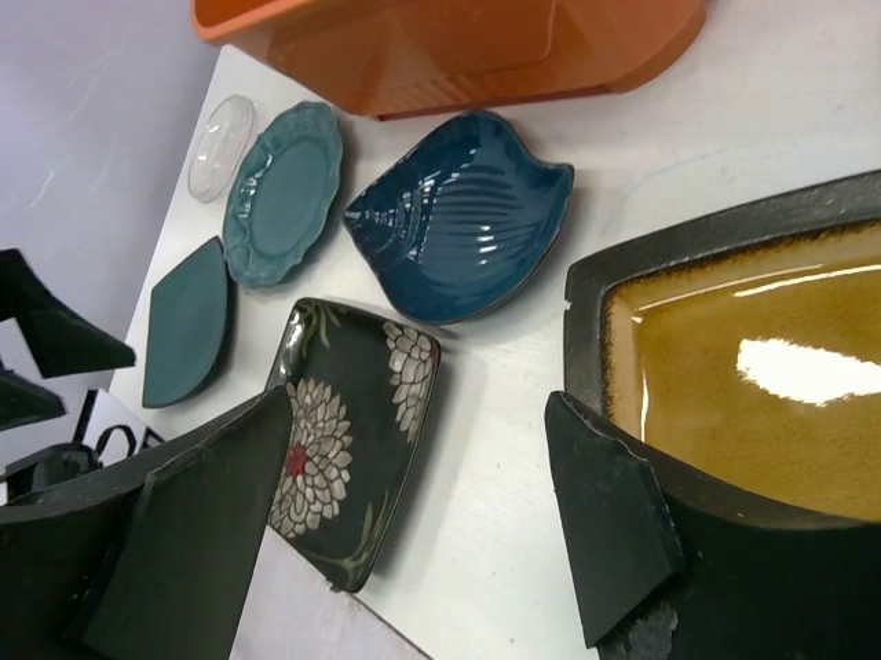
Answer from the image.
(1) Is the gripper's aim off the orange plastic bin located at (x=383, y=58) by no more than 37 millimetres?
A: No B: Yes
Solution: A
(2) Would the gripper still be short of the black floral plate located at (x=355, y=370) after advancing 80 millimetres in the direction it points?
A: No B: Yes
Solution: B
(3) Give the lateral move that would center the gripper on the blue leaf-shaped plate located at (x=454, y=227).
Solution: Right: 15 millimetres.
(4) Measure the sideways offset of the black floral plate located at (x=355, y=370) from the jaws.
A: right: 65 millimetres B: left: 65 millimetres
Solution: B
